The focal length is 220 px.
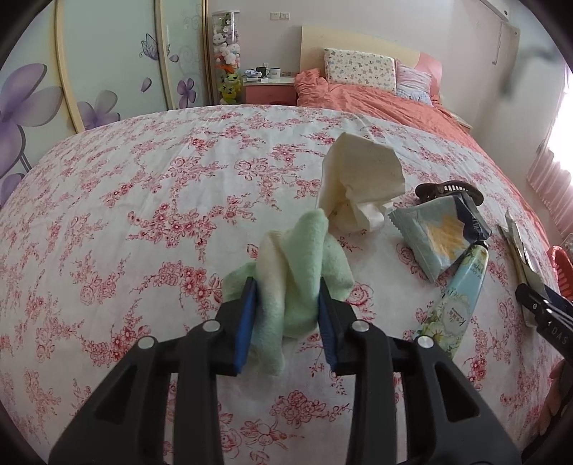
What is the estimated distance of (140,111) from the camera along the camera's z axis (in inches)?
34.82

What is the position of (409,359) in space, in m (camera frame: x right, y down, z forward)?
(0.044, 0.045, 0.060)

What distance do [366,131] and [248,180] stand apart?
20.6 centimetres

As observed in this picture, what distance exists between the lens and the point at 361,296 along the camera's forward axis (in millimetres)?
130

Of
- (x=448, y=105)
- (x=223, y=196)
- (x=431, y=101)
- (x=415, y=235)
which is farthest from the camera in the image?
(x=448, y=105)

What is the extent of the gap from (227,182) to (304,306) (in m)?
0.139

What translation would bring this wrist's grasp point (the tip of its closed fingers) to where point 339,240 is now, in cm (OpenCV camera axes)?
(3.9, -3.0, 2.7)

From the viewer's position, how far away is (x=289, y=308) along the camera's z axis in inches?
3.95

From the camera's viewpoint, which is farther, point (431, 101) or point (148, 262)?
point (431, 101)

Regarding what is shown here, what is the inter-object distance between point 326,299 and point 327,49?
2.061 m

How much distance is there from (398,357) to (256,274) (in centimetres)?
7.9

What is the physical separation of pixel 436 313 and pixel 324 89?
1550mm

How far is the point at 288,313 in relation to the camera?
100 mm

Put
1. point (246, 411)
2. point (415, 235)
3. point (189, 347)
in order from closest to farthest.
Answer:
point (189, 347)
point (246, 411)
point (415, 235)

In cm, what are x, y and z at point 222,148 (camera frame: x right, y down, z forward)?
(-7.3, -9.9, 23.4)

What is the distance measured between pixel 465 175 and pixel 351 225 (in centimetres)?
26.4

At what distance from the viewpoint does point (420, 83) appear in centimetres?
143.8

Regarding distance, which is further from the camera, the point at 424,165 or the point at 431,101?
the point at 431,101

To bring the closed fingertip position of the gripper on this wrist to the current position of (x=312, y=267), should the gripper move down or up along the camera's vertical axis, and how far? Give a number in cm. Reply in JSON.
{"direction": "up", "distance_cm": 1.9}

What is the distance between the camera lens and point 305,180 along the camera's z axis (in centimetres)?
19.9

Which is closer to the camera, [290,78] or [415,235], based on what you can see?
[415,235]

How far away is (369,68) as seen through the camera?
139.1 centimetres

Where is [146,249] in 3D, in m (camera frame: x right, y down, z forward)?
(-0.105, 0.012, 0.143)

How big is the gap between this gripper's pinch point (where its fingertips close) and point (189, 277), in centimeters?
6.2

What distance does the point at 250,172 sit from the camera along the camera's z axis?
20.3 cm

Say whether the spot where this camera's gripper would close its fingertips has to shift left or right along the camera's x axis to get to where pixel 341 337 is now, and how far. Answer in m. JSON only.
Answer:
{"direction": "right", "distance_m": 0.020}

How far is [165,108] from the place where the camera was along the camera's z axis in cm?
113.6
